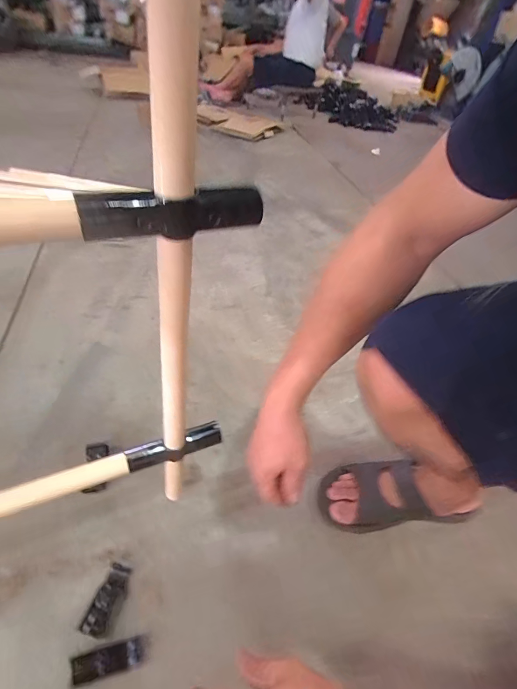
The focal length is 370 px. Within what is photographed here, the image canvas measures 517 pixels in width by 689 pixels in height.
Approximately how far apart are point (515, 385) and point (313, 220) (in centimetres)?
124.0

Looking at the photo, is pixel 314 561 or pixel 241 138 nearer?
pixel 314 561

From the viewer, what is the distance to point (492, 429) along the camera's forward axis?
339 millimetres

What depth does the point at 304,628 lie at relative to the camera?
0.502 m

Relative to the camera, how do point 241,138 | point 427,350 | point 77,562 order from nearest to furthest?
1. point 427,350
2. point 77,562
3. point 241,138

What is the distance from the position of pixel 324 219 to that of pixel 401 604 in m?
1.311

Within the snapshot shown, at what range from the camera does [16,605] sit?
0.492 metres

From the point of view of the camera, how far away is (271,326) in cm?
94.5

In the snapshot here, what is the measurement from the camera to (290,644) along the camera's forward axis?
0.488 meters

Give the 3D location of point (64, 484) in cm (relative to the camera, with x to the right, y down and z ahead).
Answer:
(-24.0, 17.4, 45.2)

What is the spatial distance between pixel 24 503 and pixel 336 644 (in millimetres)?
441

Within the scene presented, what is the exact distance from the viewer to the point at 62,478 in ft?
1.486

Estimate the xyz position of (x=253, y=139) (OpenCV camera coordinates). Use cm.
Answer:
(-3.2, -121.1, 215.5)

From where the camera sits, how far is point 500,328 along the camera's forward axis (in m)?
0.347

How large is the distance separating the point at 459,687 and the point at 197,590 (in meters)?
0.362

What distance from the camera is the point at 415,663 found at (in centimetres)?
48.4

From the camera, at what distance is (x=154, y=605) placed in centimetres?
50.7

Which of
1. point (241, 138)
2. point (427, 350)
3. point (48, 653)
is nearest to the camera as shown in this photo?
point (427, 350)

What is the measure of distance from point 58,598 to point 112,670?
0.119 m

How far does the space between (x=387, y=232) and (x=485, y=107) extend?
0.118 metres

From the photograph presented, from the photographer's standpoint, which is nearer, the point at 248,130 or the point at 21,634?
the point at 21,634

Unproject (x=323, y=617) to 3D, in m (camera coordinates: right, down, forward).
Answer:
(0.091, 0.383, 0.511)

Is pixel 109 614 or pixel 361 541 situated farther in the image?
pixel 361 541
